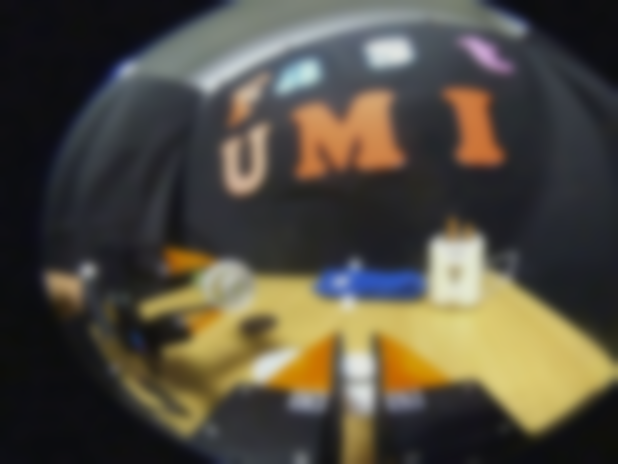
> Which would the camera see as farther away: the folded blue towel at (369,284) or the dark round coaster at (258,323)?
The folded blue towel
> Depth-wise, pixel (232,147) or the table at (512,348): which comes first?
The table at (512,348)
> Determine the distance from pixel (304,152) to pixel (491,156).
59.4 cm
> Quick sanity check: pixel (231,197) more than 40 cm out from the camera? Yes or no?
Yes
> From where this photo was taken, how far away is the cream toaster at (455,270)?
34.2 cm
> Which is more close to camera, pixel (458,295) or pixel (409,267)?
Pixel (458,295)
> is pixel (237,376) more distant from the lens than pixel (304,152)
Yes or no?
No
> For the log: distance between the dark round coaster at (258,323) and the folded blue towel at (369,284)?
31.3 cm
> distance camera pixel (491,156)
39.1 cm
